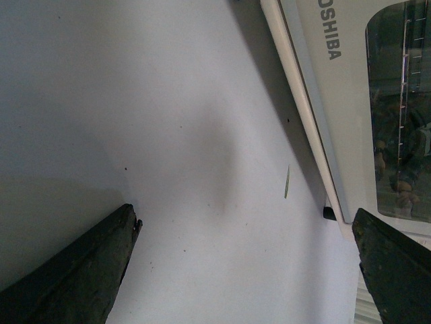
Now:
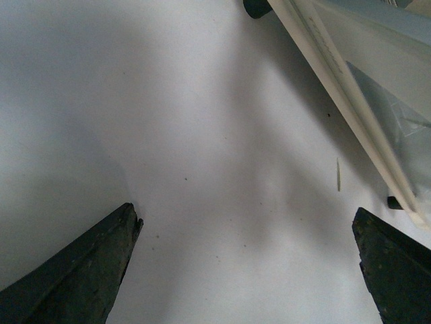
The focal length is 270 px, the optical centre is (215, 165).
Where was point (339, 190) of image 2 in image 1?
[285, 197]
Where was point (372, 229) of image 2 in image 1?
on the gripper
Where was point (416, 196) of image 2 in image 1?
[351, 209]
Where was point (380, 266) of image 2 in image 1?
on the gripper
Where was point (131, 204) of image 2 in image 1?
on the gripper
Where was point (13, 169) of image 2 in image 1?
out of view
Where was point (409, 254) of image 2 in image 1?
on the gripper
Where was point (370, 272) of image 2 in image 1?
on the gripper
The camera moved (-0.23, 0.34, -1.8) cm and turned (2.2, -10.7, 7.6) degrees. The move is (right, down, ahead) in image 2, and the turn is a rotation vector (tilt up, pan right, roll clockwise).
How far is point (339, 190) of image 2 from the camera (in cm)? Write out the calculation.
Same point in image 1: (285, 197)
Lens distortion: small
Corrected for the turn = (285, 197) rotated by (-2.2, 10.7, -7.6) degrees = (347, 196)
Shift in x = 347 - 339 = 8 px, too small to triangulate
Depth ~ 23.9 cm
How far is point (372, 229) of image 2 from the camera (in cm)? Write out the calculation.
Same point in image 1: it moves with the camera, so can't triangulate
Depth ~ 8.7 cm
